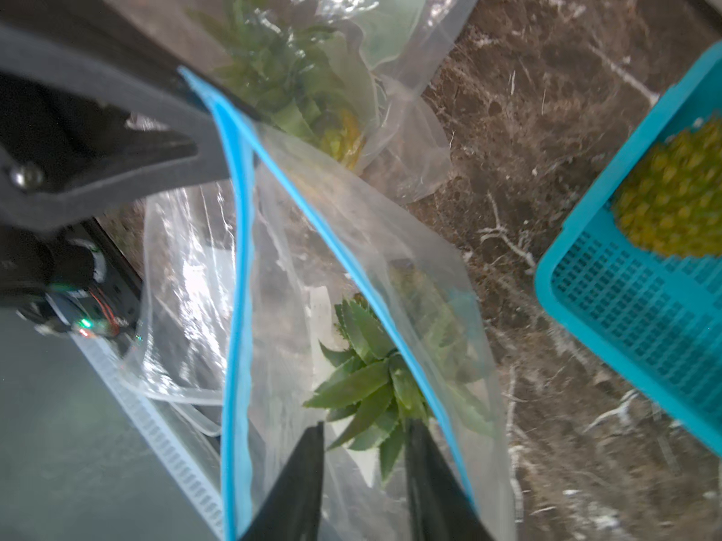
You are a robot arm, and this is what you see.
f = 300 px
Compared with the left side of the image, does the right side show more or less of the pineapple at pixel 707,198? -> More
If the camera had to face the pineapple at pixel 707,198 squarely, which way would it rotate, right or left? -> Right
